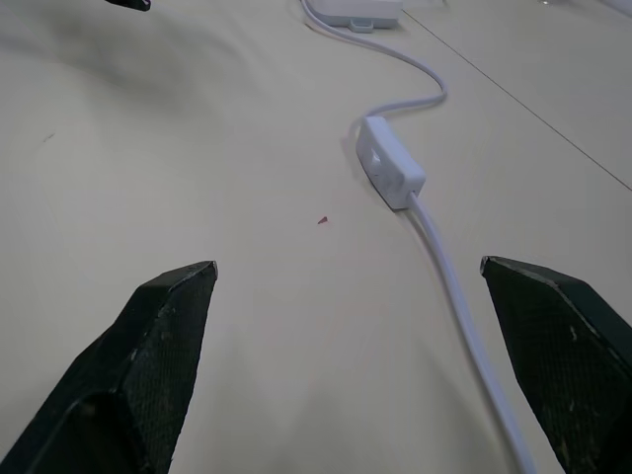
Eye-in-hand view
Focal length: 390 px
Operator: nearer the camera? the spot at pixel (71, 77) or the spot at pixel (268, 52)
Tell me briefly.
Robot: The spot at pixel (71, 77), I think.
Operator: How far apart, point to point, are the spot at pixel (71, 77) and the spot at pixel (268, 52)? I need it in mm. Tell me briefly.
Robot: roughly 148 millimeters
Operator: What is the depth value of the spot at pixel (454, 55)? I need it in mm. Answer in a sentence.
Robot: It's roughly 379 millimeters from the lens.
Operator: What depth would a depth sensor at the camera report for the spot at pixel (239, 144)? I need it in mm. Answer in a sentence.
Robot: That's 238 millimeters.
